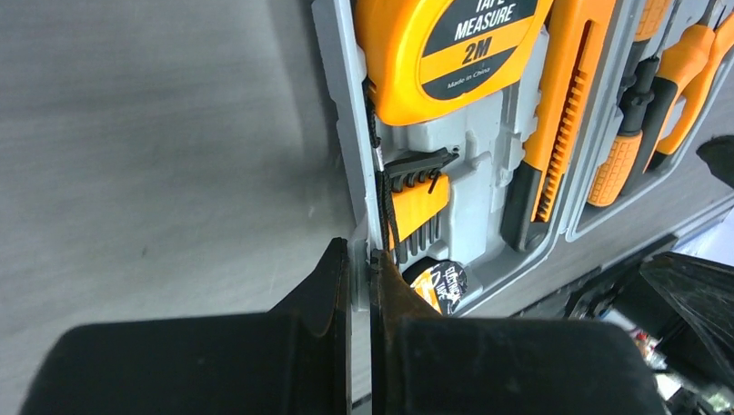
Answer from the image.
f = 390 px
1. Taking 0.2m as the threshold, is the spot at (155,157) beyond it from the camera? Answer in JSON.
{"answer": false}
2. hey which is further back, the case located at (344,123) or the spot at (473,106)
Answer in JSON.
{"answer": "spot at (473,106)"}
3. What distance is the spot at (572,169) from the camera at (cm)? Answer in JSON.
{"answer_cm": 19.7}
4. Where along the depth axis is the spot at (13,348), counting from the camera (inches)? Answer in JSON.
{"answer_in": 4.8}
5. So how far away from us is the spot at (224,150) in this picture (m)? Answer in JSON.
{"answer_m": 0.123}
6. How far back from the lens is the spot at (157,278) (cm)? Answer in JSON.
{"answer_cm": 13.6}
